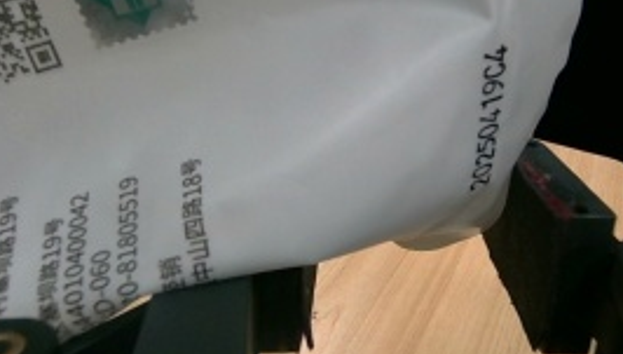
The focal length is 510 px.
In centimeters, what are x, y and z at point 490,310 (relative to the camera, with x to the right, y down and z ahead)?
(8.8, 6.5, 24.7)

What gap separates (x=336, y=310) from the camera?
24.9 cm

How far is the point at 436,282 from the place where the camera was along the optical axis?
0.263 m

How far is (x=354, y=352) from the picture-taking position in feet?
0.751

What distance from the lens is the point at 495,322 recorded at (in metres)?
0.241

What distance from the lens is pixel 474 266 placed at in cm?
27.2

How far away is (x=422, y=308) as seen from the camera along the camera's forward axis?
0.816ft

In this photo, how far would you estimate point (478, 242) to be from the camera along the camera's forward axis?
287 millimetres

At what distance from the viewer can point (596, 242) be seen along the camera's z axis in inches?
2.70

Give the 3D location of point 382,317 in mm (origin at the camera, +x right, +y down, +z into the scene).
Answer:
(35, 67, 245)

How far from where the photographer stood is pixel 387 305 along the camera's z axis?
0.251 m
